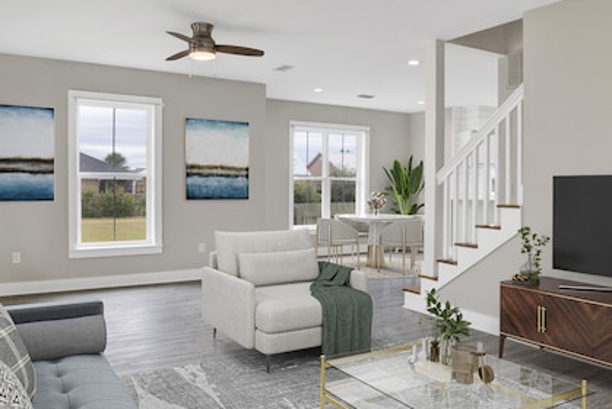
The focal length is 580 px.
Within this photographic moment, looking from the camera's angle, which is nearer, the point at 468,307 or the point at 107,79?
the point at 468,307

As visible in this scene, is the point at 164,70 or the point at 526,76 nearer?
the point at 526,76

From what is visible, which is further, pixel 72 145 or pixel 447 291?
pixel 72 145

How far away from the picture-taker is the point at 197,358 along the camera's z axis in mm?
4233

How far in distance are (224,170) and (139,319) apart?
2.75 m

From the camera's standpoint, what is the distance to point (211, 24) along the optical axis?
4976 millimetres

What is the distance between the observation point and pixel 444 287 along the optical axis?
17.0 feet

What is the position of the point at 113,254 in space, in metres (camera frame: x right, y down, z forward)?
(-2.28, 0.59, 7.16)

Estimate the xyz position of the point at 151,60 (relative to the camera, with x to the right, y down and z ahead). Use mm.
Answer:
(-1744, -1639, 6658)

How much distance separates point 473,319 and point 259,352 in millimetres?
1915

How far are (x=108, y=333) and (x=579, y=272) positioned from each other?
147 inches

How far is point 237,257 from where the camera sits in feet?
14.9

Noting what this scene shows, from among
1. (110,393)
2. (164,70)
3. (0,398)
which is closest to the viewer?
(0,398)

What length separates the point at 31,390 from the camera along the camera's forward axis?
2.29 m

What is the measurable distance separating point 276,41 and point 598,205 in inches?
131

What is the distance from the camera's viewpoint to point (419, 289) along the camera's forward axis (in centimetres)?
561

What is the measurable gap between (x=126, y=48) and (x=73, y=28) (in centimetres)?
79

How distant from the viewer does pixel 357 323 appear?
4.13 meters

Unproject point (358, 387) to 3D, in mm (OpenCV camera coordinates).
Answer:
(269, 918, 2934)

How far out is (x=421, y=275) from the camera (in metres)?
5.55

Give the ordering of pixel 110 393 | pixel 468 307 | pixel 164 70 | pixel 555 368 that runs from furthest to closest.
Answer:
pixel 164 70
pixel 468 307
pixel 555 368
pixel 110 393

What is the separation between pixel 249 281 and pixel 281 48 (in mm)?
2606

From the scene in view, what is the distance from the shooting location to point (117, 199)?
731 cm
